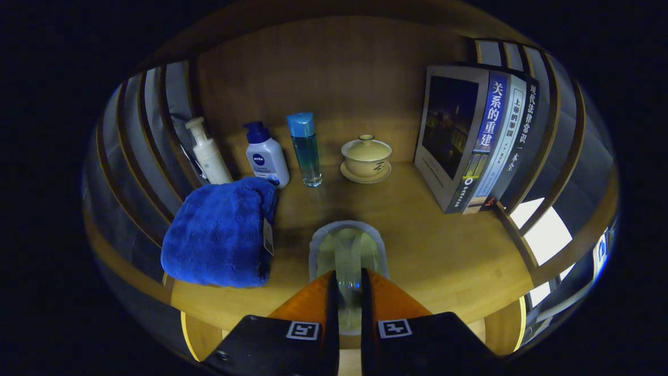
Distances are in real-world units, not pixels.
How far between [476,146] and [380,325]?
237 mm

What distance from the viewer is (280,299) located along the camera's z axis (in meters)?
0.177

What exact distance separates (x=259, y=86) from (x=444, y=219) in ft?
1.399

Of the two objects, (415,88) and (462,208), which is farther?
(415,88)

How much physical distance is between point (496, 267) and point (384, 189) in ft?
0.826

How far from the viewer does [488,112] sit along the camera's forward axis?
0.459 feet

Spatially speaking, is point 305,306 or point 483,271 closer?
point 305,306

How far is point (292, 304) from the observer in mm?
87

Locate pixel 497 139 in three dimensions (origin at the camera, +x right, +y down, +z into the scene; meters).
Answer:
(0.203, -0.078, 0.157)

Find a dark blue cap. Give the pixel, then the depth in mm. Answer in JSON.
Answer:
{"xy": [258, 133], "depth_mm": 278}

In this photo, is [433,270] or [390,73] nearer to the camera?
[433,270]

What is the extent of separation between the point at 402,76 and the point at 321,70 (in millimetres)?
148

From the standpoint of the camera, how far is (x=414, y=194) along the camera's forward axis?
1.023 feet

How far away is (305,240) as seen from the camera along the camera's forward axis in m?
0.251

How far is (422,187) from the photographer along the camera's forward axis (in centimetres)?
32.6

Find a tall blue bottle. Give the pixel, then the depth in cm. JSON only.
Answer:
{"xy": [307, 150], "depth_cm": 29.9}

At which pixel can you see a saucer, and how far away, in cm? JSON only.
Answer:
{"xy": [366, 179], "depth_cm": 33.3}

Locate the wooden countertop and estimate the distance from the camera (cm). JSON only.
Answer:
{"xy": [435, 244], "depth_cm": 22.0}

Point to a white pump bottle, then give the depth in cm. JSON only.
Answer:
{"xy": [209, 153], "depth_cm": 28.3}

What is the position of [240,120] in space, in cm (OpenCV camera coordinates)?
(-19.7, -16.3, 33.0)

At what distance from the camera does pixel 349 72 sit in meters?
0.271

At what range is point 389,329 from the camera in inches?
2.10

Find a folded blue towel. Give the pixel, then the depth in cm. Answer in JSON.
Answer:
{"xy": [220, 232], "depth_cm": 19.1}
